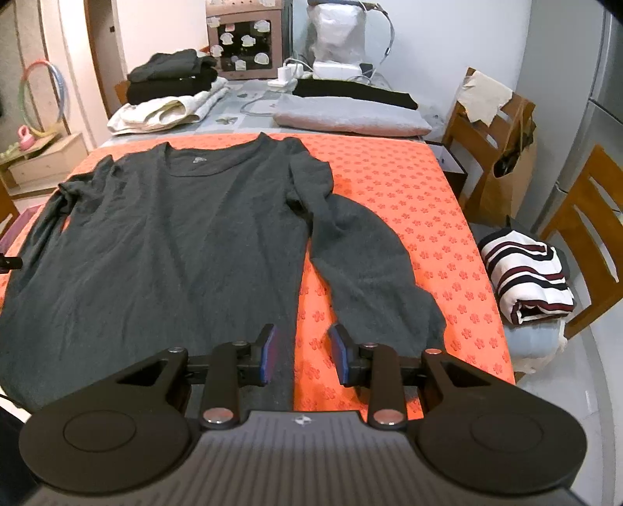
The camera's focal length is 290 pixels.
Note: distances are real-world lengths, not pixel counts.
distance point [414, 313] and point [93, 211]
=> About 18.7 in
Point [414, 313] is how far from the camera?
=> About 9.0 in
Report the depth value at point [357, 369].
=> About 3.5 in
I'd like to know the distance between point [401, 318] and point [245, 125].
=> About 20.9 in
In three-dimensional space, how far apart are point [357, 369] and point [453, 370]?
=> About 1.2 in
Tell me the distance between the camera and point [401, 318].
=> About 9.1 in
